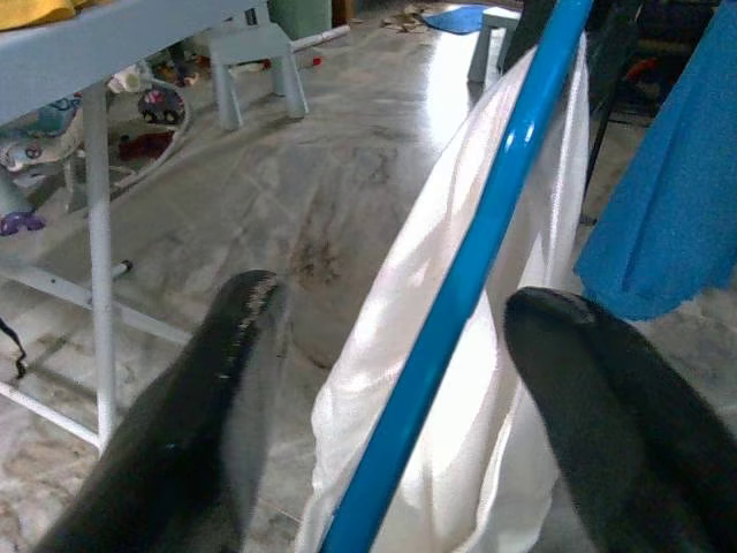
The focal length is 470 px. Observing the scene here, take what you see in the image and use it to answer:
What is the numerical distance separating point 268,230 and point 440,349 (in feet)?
4.133

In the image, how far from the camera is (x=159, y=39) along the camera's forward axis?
0.386 meters

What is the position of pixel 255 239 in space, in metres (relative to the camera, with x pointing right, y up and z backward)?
(-0.329, 0.109, -1.292)

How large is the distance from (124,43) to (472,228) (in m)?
0.366

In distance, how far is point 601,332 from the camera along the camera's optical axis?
75mm

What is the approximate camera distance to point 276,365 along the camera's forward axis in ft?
0.281

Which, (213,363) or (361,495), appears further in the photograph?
(361,495)

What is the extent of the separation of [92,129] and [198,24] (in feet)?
0.872

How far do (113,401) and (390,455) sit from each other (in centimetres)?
75.1

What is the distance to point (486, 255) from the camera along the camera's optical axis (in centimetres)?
11.6

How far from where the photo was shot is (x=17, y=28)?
1.047ft

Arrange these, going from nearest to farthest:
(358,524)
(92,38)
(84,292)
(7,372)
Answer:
(358,524)
(92,38)
(84,292)
(7,372)

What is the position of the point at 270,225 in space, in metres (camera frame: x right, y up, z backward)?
(-0.299, 0.153, -1.340)

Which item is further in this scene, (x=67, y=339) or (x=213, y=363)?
(x=67, y=339)

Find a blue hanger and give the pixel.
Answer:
(461, 289)

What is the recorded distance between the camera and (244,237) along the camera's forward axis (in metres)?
1.295

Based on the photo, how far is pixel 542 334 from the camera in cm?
8.9

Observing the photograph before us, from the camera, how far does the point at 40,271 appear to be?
62.0 centimetres
